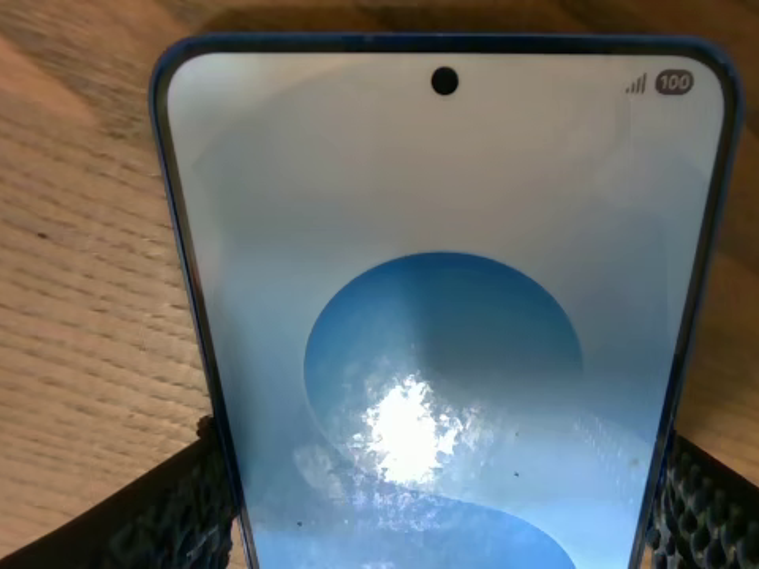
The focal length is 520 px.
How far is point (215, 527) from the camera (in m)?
0.093
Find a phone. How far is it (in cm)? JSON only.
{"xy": [448, 190], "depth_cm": 7.0}
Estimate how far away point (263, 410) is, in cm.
8.4
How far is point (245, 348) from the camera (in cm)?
8.0
